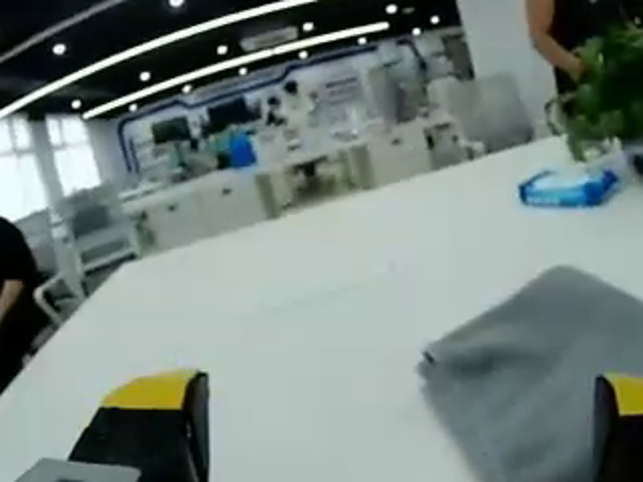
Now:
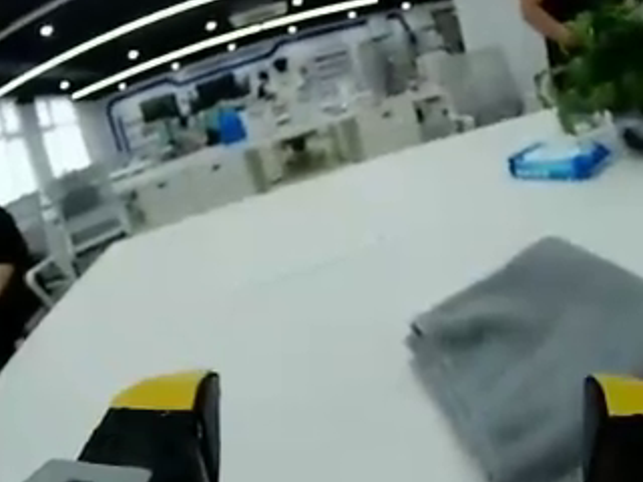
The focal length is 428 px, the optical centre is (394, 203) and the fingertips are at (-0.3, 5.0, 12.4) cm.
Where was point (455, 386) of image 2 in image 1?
[466, 413]
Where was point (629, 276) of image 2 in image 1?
[639, 303]
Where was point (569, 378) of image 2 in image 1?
[579, 405]
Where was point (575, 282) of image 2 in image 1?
[586, 309]
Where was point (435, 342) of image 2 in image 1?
[446, 369]
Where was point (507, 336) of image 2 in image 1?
[517, 364]
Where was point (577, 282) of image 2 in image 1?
[588, 309]
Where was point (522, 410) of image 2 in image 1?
[532, 437]
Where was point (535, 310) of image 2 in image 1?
[545, 338]
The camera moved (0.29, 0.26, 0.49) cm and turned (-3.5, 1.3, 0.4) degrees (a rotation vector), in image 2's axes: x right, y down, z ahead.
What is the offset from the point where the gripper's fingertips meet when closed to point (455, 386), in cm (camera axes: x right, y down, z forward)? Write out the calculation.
In image 1: (466, 413)
Lens distortion: too large to triangulate
Depth by eye ≈ 29.2 cm
Right of the camera ≈ 4.4 cm
Down from the camera ≈ 13.5 cm
From the fingertips = (right, down, depth) - fingertips = (4.4, 13.5, 29.2) - (-0.3, 5.0, 12.4) = (4.7, 8.5, 16.8) cm
Is that point where the fingertips would close? no
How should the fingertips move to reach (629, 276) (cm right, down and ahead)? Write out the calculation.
In image 1: (639, 303)
Lens distortion: too large to triangulate
Depth by eye ≈ 29.7 cm
Right of the camera ≈ 18.5 cm
Down from the camera ≈ 5.7 cm
From the fingertips = (right, down, depth) - fingertips = (18.5, 5.7, 29.7) - (-0.3, 5.0, 12.4) = (18.8, 0.7, 17.3) cm
Is that point where the fingertips would close? no
